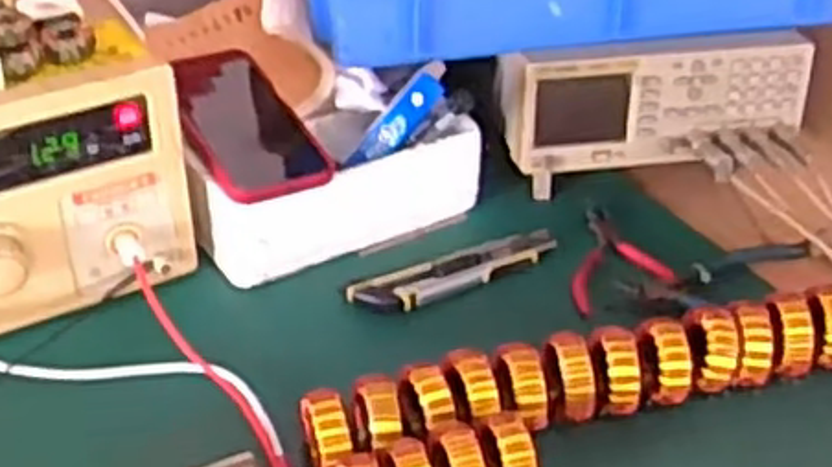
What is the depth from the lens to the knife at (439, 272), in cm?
80.2
